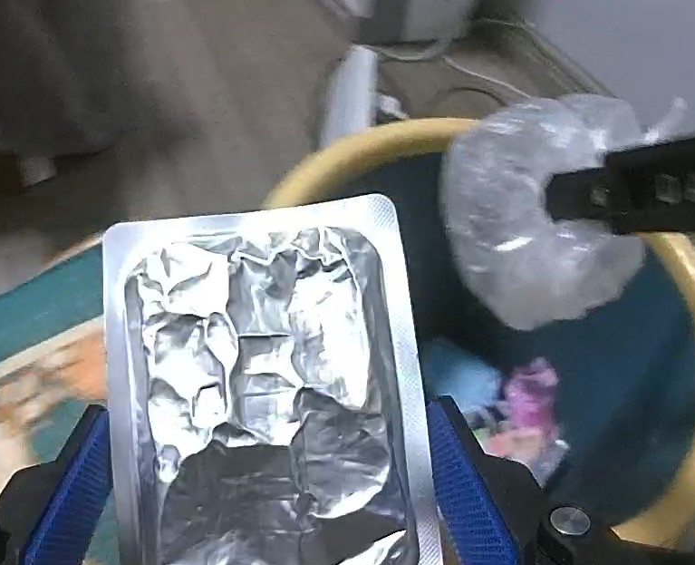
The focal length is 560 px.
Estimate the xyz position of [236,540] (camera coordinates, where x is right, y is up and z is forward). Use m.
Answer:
(-0.021, -0.051, 0.101)

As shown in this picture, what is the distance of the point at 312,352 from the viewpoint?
0.366 feet

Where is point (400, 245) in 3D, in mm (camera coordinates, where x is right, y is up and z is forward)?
(12, 8, 123)

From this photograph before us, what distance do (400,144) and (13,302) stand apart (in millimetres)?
224

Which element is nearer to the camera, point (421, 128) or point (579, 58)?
point (421, 128)

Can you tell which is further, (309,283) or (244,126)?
(244,126)

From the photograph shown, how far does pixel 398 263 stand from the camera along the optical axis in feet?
0.40

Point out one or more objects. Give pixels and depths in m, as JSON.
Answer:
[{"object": "bag", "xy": [536, 228], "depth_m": 0.170}, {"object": "silver foil blister pack", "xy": [269, 427], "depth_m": 0.106}]

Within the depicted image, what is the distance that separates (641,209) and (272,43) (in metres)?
0.88

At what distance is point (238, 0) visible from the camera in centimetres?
98.3

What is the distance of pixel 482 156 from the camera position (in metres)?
0.18

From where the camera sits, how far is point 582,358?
14.51 inches

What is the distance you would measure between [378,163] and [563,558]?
0.851 ft

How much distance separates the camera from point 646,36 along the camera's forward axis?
0.66 metres

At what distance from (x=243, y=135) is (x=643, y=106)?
58.1 centimetres

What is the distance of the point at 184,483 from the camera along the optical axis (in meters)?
0.10

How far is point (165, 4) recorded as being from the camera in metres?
0.96

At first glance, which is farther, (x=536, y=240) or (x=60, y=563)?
(x=536, y=240)
